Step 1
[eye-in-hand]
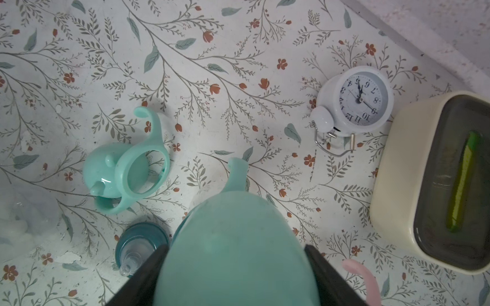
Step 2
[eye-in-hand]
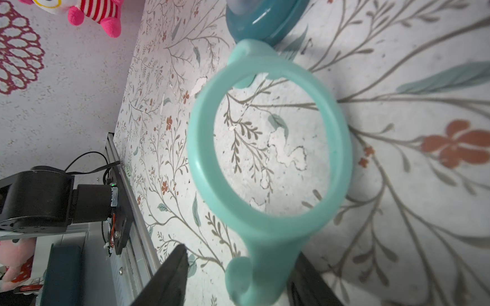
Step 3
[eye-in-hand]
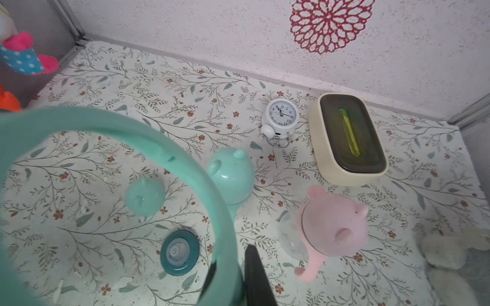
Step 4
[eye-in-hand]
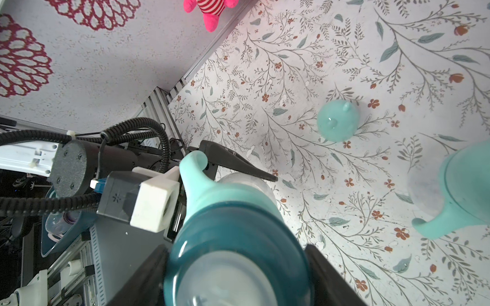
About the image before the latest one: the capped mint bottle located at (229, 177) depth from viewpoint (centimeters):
22.9
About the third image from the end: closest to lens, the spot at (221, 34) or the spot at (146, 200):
spot at (221, 34)
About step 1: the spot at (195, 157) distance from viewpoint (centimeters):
26.8
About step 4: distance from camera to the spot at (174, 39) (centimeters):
55.7
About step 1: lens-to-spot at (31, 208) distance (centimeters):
23.4
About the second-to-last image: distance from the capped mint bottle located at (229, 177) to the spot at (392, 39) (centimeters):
52.0
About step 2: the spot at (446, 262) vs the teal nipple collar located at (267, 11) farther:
teal nipple collar located at (267, 11)
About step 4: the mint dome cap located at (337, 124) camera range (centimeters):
31.6
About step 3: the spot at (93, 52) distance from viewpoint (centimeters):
54.3
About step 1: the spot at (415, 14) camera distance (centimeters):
31.1
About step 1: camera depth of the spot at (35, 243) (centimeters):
23.2
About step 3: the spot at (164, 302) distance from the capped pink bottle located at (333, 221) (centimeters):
29.9
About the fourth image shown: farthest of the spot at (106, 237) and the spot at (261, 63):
spot at (106, 237)
